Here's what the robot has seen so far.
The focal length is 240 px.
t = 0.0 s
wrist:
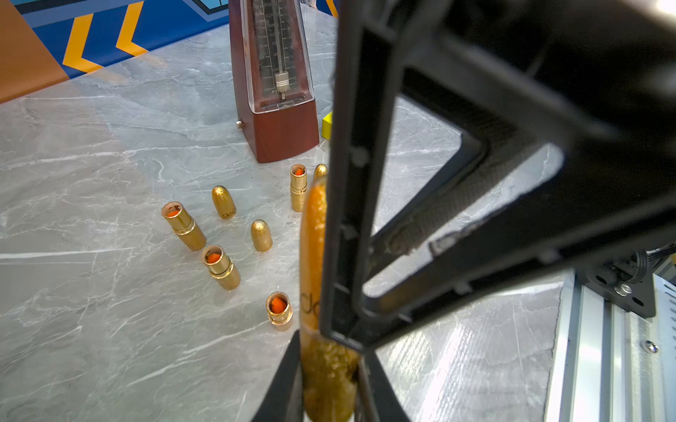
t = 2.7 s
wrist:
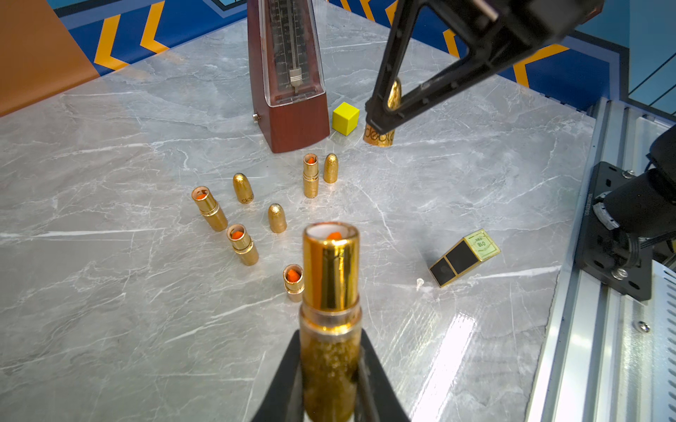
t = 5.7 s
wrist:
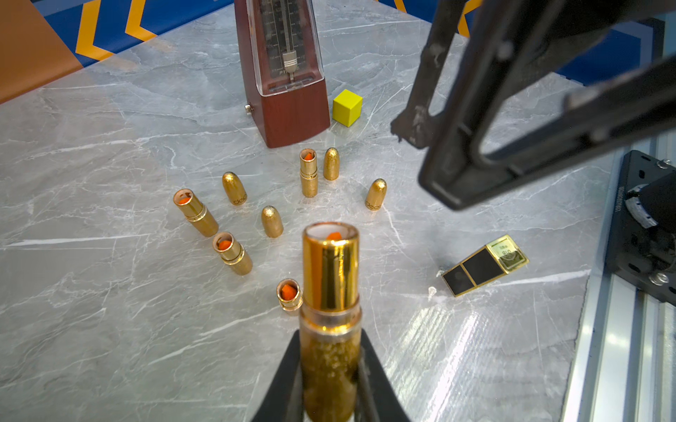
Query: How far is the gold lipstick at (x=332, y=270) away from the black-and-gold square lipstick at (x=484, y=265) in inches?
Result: 6.7 in
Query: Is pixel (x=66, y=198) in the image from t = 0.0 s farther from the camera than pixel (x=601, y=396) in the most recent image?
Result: yes
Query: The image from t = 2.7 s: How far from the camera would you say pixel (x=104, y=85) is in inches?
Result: 15.5 in
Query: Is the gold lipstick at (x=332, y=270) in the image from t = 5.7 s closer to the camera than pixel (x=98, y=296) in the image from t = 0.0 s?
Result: yes
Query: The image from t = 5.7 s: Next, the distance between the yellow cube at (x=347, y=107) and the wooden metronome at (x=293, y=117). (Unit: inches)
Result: 2.9 in
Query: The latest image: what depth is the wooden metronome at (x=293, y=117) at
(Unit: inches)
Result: 11.3 in
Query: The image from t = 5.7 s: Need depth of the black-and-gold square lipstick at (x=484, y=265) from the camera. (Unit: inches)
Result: 7.2 in
